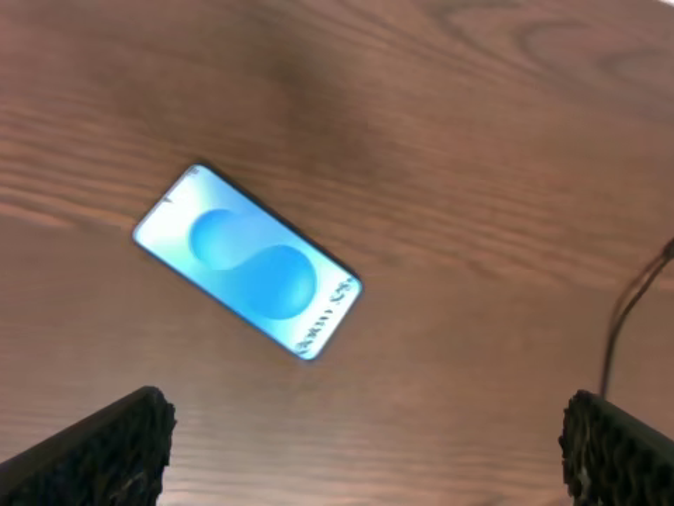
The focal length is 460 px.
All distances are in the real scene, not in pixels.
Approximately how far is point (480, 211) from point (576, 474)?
335 mm

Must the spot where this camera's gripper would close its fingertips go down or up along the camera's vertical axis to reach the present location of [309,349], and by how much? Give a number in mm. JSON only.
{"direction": "down", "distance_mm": 37}

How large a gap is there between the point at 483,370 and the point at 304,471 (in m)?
0.17

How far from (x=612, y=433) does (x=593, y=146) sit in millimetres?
451

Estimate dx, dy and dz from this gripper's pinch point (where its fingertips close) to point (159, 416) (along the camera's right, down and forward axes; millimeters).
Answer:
(-42, -1, -1)

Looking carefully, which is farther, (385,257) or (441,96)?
(441,96)

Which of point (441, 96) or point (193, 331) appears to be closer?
point (193, 331)

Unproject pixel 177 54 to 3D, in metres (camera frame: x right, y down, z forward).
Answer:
(-0.121, -0.152, 0.358)

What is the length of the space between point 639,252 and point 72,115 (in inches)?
20.13

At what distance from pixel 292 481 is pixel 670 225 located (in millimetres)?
448

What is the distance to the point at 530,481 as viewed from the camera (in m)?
0.37

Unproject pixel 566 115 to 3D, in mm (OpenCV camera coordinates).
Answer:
(232, -138, 442)

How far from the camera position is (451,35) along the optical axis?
1.387 ft

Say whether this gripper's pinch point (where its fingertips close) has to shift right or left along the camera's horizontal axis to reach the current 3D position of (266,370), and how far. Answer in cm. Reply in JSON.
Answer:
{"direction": "left", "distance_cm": 5.7}

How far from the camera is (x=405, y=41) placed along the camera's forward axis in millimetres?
409

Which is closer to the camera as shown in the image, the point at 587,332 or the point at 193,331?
the point at 193,331

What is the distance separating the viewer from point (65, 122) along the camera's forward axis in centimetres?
33.0

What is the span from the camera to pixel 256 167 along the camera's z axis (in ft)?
1.17

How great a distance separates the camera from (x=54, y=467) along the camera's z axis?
0.07 m

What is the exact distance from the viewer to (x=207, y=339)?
329mm

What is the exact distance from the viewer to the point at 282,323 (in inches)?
13.32

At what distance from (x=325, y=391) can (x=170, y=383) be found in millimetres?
108

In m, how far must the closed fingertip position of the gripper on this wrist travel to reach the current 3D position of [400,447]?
0.28

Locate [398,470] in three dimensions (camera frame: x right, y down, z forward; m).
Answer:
(0.047, 0.166, 0.345)

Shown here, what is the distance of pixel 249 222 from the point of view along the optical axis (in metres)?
0.34

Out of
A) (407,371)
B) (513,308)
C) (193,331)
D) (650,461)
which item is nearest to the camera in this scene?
(650,461)

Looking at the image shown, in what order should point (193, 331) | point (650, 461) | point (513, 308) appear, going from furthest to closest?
point (513, 308) → point (193, 331) → point (650, 461)
